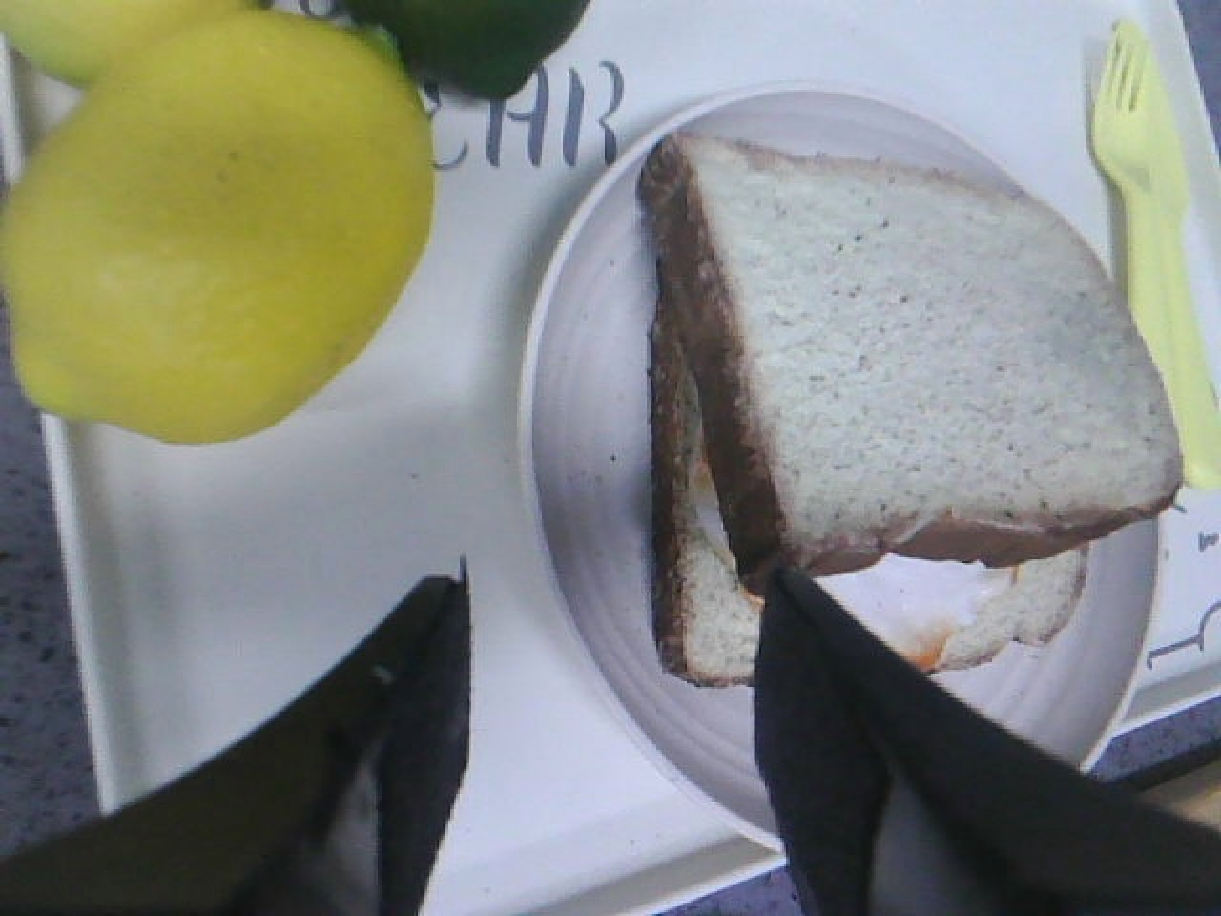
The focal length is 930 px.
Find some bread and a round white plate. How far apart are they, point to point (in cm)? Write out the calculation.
Bread: at (930, 382), depth ≈ 21.8 cm
Round white plate: at (1061, 695), depth ≈ 26.9 cm
Offset across the image ≈ 10.3 cm
Depth offset = 26.9 − 21.8 = 5.1 cm
Distance = √(offset across the image² + depth offset²) = √(10.3² + 5.1²) = 11.5 cm
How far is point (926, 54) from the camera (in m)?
0.314
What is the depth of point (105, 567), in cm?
18.7
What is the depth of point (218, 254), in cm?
15.6
